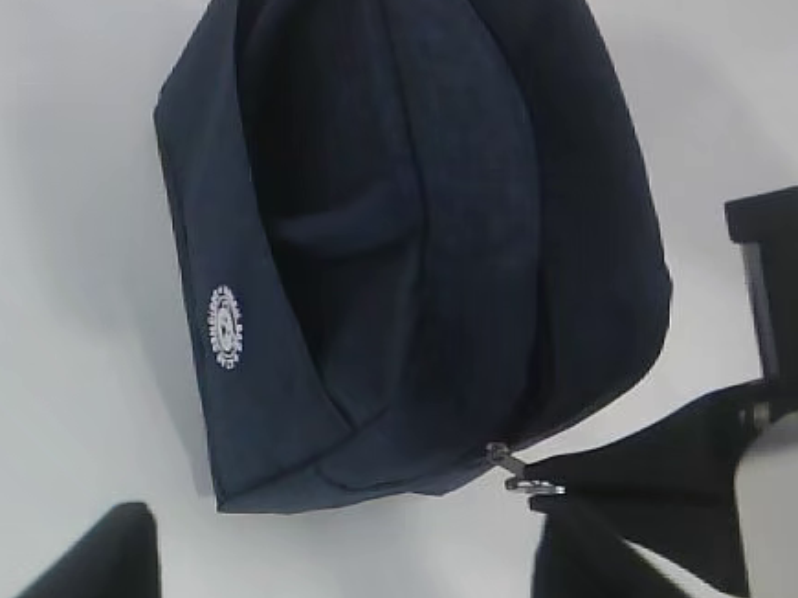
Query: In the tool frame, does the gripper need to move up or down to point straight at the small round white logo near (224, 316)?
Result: down
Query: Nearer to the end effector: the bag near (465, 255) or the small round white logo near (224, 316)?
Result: bag
